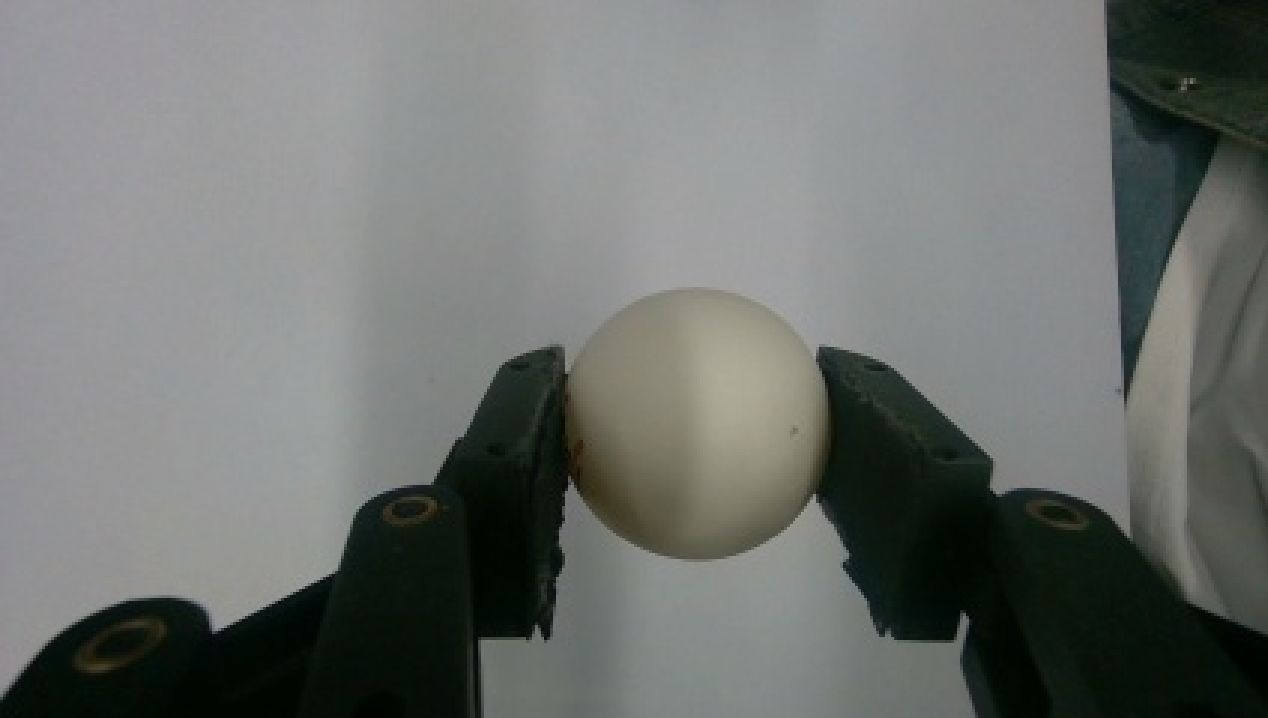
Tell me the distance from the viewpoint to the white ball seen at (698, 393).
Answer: Approximately 7.6 centimeters
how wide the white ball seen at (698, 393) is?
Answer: Approximately 3.3 centimeters
